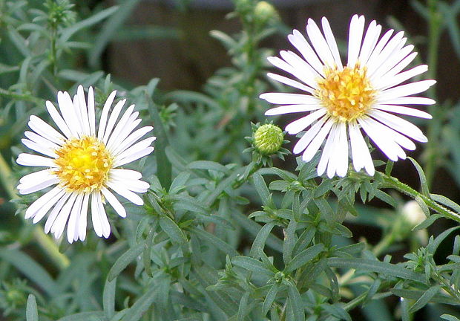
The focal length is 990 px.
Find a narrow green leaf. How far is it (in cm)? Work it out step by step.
Pixel: (375, 267)
Edges: (327, 258), (424, 277)
Apparent size = √((424 − 327)² + (277 − 258)²) = 99 px
Actual size ≈ 1.6 cm
Distance from the camera = focal length × actual size / apparent size = 990 × 1.6 / 99 = 16.0 cm
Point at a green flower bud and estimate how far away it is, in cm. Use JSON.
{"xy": [268, 139], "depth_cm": 16.3}
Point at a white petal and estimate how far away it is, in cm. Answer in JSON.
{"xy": [289, 98], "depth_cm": 15.7}
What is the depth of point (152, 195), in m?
0.16
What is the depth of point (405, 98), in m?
0.16
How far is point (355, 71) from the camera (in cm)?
16.5
